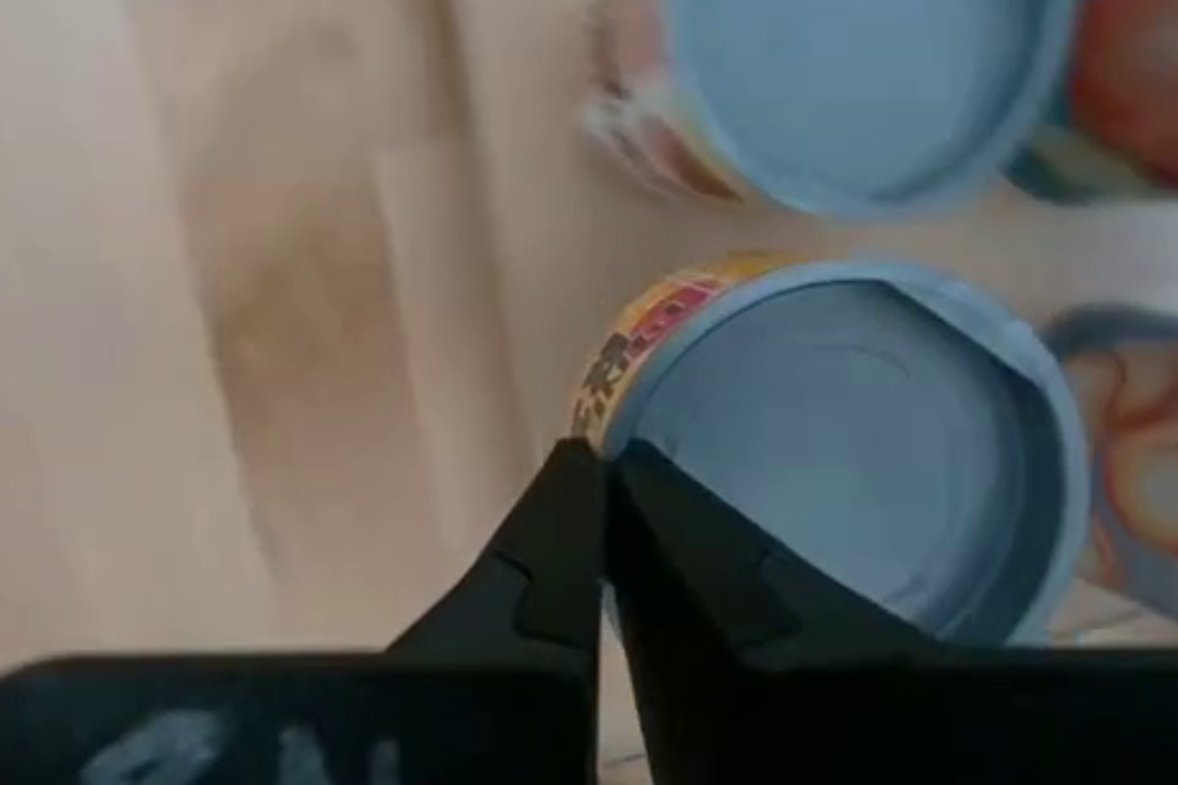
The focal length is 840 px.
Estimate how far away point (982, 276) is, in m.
0.190
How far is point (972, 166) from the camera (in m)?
0.130
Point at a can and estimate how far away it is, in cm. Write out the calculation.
Position in the image: (842, 388)
Endpoints: (649, 293), (1081, 532)
Apparent size = sqrt((1081 - 649)**2 + (532 - 293)**2) = 494 px
Actual size ~ 6.7 cm
Distance from the camera = focal length * actual size / apparent size = 840 * 6.7 / 494 = 11.4 cm
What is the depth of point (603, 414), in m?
0.106
